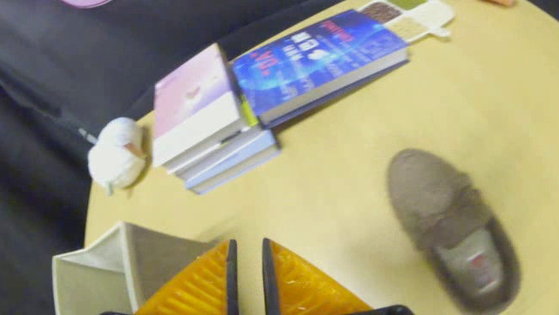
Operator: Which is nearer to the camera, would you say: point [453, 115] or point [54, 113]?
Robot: point [453, 115]
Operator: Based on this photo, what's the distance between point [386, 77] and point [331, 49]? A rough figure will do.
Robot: About 103mm apart.
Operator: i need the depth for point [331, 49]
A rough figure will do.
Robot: Maybe 423mm.
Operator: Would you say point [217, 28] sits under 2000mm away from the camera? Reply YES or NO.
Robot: YES
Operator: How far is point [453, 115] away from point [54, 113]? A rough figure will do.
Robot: Close to 1039mm.
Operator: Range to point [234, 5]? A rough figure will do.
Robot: 600mm or so.
